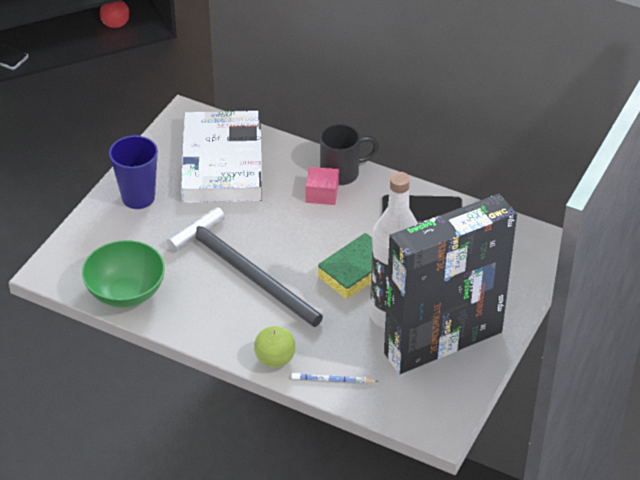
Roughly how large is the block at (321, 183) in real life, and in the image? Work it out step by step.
Real size ≈ 6.4 cm
Edge pixels: (320, 203), (323, 168)
Size in pixels = √((323 − 320)² + (203 − 168)²) = 35 px
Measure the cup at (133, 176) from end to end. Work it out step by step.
Real size ≈ 12.6 cm
Edge pixels: (133, 136), (133, 208)
Size in pixels = 208 − 136 = 72 px
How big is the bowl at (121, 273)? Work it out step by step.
Real size ≈ 13.3 cm
Edge pixels: (82, 273), (163, 273)
Size in pixels = 163 − 82 = 81 px
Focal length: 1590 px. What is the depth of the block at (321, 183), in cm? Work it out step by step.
Depth = focal length × real size ÷ size in pixels = 1590 × 6.4 ÷ 35 = 290.7 cm
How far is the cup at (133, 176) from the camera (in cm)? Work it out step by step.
Depth = focal length × real size ÷ size in pixels = 1590 × 12.6 ÷ 72 = 278.2 cm
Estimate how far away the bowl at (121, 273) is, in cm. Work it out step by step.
Depth = focal length × real size ÷ size in pixels = 1590 × 13.3 ÷ 81 = 261.1 cm
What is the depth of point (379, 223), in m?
2.471
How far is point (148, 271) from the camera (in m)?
2.665
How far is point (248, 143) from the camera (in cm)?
286.1
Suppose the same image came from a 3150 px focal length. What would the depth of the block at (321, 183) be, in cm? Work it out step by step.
Depth = focal length × real size ÷ size in pixels = 3150 × 6.4 ÷ 35 = 576.0 cm
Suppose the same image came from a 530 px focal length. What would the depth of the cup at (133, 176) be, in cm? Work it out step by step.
Depth = focal length × real size ÷ size in pixels = 530 × 12.6 ÷ 72 = 92.8 cm
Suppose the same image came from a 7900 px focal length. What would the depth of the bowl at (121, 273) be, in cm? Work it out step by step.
Depth = focal length × real size ÷ size in pixels = 7900 × 13.3 ÷ 81 = 1297.2 cm
